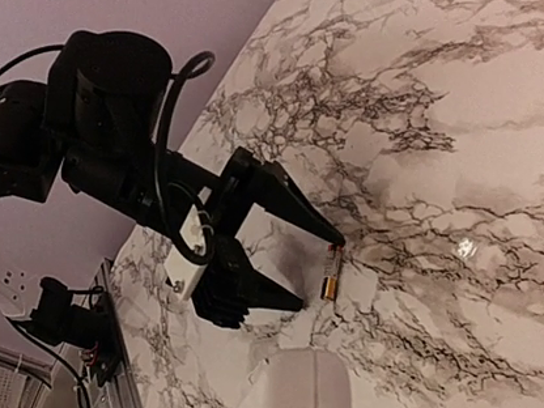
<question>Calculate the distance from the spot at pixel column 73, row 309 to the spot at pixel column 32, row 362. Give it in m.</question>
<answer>About 0.337 m.</answer>
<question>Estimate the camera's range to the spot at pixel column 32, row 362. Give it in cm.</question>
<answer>About 82.4 cm.</answer>
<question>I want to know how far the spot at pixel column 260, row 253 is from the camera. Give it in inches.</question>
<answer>About 16.8 in.</answer>
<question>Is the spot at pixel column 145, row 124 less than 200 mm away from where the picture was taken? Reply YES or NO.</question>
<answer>NO.</answer>
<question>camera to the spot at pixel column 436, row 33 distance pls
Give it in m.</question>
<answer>About 0.369 m.</answer>
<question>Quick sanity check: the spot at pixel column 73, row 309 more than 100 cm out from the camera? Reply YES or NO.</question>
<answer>NO.</answer>
